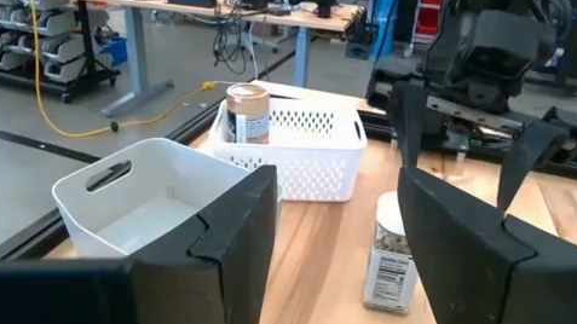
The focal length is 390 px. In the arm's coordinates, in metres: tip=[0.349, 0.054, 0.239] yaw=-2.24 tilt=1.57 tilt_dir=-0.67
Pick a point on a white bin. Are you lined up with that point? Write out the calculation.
White bin: pixel (122, 215)
Going straight down, the gripper lands: below the picture
Offset right in the picture ≈ -0.200 m
Offset up in the picture ≈ 0.283 m
Picture right, in the arm's axes = (cos(yaw), sin(yaw)) = (cos(-2.24), sin(-2.24)) = (-0.620, -0.784)
Picture up, in the arm's axes = (-sin(yaw), cos(yaw)) = (0.784, -0.620)
Move = offset right × picture right + offset up × picture up = -0.200 × (-0.620, -0.784) + 0.283 × (0.784, -0.620) = (0.346, -0.019) m
Goal = tip + move = (0.349, 0.054) + (0.346, -0.019) = (0.695, 0.035) m
Distance to move = √(0.346² + (-0.019)²) = 0.347 m
Lined up (within 0.02 m)? 0.347 ≥ 0.02, so no
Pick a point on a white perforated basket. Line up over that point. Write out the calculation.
White perforated basket: pixel (316, 146)
Going straight down, the gripper lands: below the picture
Offset right in the picture ≈ 0.016 m
Offset up in the picture ≈ 0.329 m
Picture right, in the arm's axes = (cos(yaw), sin(yaw)) = (cos(-2.24), sin(-2.24)) = (-0.620, -0.784)
Picture up, in the arm's axes = (-sin(yaw), cos(yaw)) = (0.784, -0.620)
Move = offset right × picture right + offset up × picture up = 0.016 × (-0.620, -0.784) + 0.329 × (0.784, -0.620) = (0.248, -0.217) m
Goal = tip + move = (0.349, 0.054) + (0.248, -0.217) = (0.597, -0.163) m
Distance to move = √(0.248² + (-0.217)²) = 0.330 m
Lined up before moving (within 0.02 m)? 0.330 ≥ 0.02, so no
